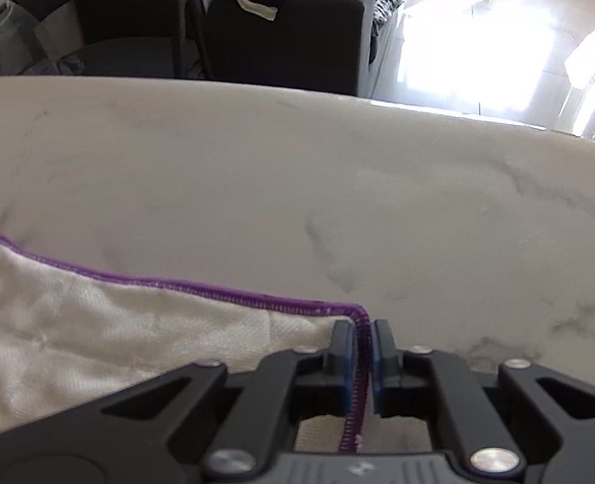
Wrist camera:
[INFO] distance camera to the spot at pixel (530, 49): 173.3 cm
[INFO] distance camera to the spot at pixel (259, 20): 90.3 cm
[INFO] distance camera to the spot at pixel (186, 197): 25.7 cm
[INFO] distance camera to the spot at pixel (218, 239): 23.5 cm
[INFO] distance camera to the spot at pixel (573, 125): 139.8 cm
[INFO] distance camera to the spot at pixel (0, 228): 26.7 cm
